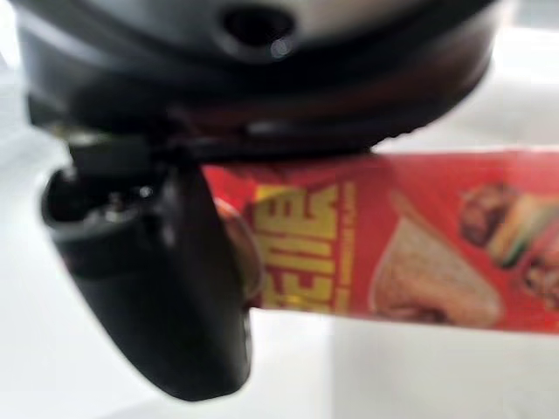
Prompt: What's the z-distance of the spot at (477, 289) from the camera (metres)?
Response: 0.069 meters

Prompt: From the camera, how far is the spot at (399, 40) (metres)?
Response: 0.043 meters

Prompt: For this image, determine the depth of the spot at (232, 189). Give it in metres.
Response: 0.075 meters

